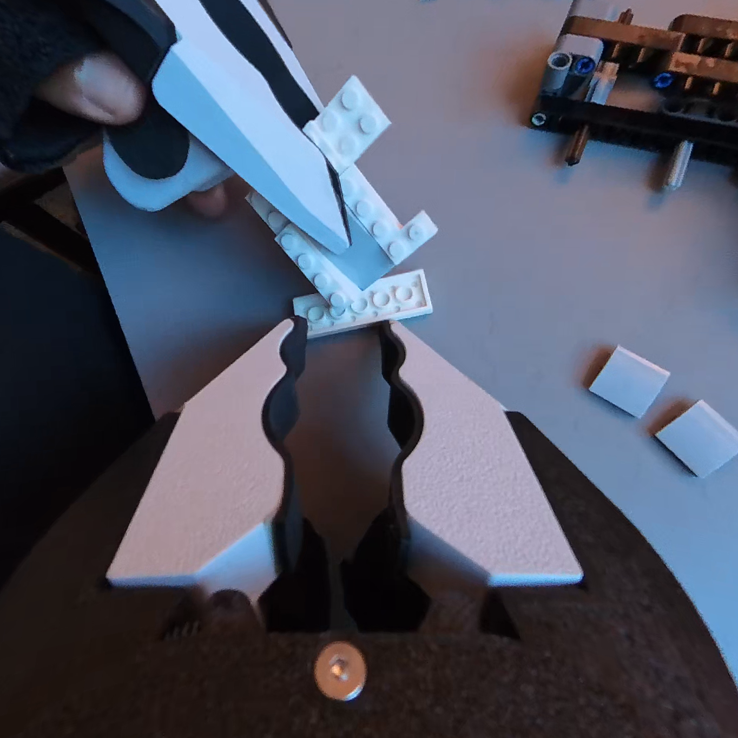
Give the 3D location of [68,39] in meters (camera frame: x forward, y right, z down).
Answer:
(0.097, -0.069, -0.075)

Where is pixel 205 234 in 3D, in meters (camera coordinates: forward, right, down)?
(0.177, -0.068, -0.056)

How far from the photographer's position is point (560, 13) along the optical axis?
0.593 feet

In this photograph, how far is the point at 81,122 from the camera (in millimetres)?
121

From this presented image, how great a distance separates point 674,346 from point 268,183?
0.132 m

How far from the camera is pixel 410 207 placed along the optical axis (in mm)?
168

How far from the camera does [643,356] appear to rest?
142mm

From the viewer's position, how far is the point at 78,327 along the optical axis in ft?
0.592

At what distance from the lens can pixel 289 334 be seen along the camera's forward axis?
12.1 centimetres

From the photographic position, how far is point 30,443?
15.1 cm

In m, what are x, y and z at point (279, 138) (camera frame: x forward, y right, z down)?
(0.114, -0.024, -0.061)

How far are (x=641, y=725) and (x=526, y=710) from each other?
0.038 ft

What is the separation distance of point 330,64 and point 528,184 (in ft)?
0.341

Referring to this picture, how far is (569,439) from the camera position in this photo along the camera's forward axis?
0.138 m

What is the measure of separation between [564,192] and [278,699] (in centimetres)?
17.1

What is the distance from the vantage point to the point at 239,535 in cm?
6.7

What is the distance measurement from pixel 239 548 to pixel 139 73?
0.353 feet

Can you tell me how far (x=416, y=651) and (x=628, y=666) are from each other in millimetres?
27
